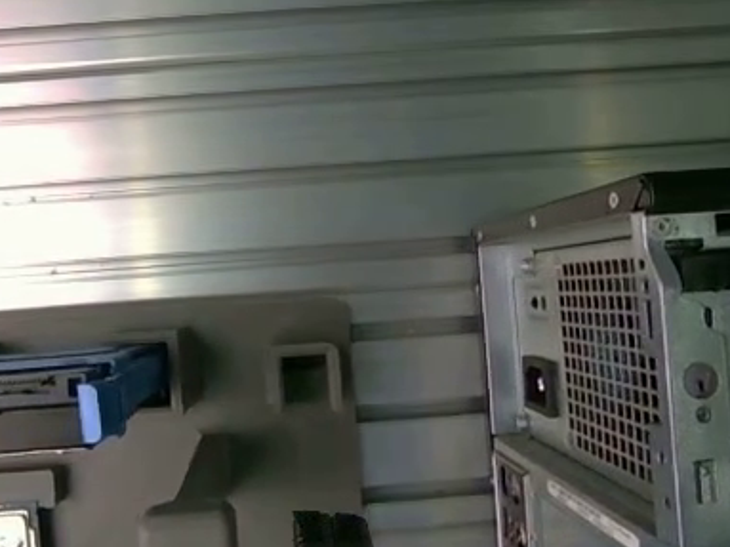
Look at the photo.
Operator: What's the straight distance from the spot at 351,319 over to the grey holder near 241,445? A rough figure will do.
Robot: 8 centimeters.
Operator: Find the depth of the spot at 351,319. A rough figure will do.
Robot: 38 centimeters.
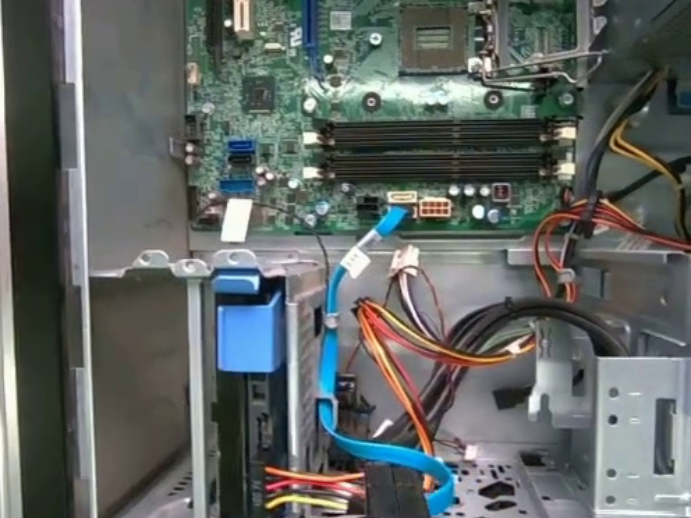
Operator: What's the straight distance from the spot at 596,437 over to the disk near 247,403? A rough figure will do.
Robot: 13 centimeters.
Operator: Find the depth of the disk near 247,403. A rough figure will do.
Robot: 22 centimeters.
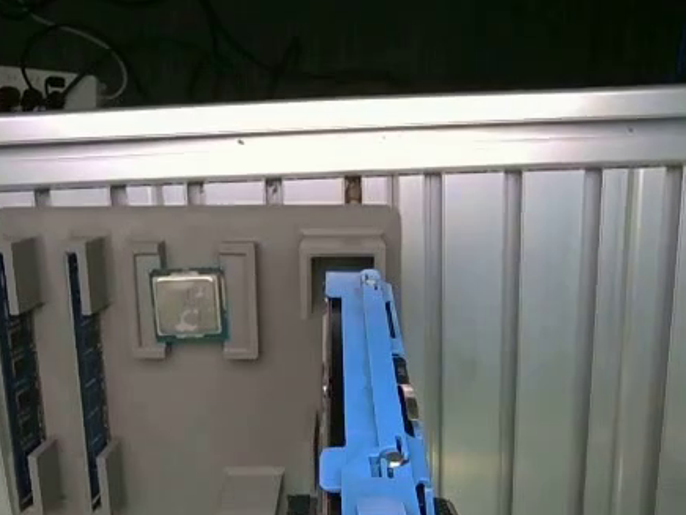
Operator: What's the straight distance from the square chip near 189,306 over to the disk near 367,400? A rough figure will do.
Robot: 17 centimeters.
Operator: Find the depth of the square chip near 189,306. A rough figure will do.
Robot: 30 centimeters.
